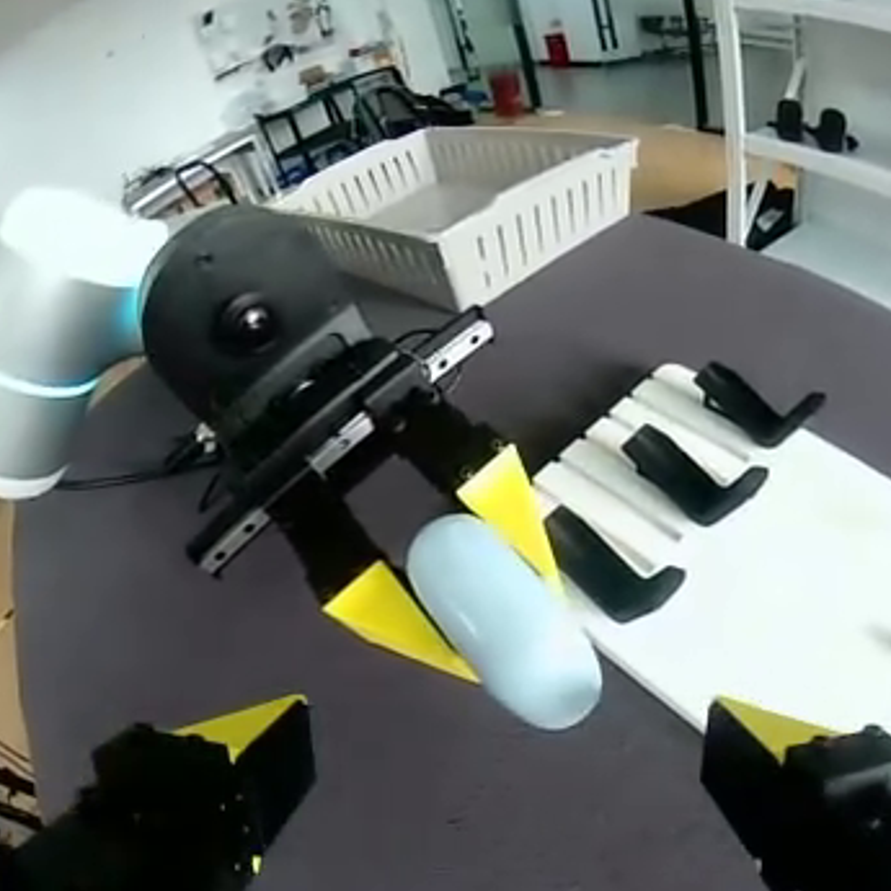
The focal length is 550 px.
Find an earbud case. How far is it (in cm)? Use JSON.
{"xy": [499, 621], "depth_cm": 10.5}
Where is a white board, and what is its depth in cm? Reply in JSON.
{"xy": [840, 564], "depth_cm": 21.4}
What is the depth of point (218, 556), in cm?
16.9
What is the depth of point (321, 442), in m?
0.168
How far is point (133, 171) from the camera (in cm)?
274.1
